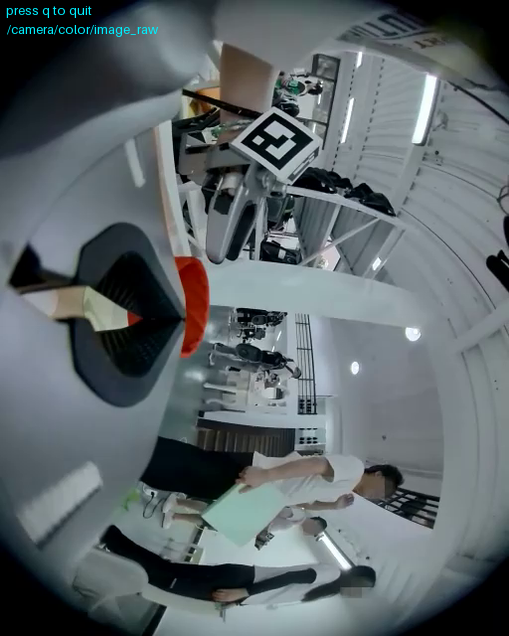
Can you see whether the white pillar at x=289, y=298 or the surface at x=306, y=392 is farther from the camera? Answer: surface at x=306, y=392
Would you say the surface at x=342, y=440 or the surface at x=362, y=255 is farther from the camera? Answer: surface at x=342, y=440
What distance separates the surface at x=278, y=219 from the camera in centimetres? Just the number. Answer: 119
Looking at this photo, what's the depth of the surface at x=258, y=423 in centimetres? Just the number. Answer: 210
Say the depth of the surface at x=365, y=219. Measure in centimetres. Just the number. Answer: 93
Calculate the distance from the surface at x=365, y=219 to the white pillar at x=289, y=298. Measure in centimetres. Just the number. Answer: 96
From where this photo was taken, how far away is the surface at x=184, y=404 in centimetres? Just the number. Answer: 164
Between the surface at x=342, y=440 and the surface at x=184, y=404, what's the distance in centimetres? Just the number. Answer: 664
